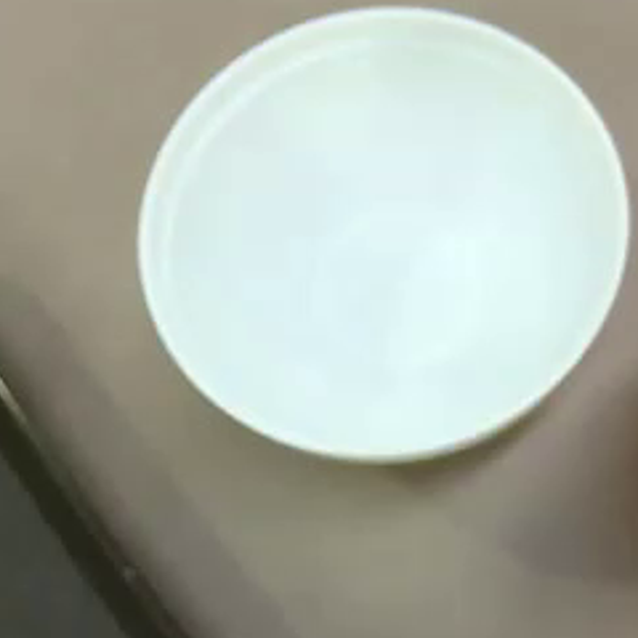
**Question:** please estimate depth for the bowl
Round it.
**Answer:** Its depth is about 25 cm.

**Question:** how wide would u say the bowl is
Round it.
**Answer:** roughly 12 cm

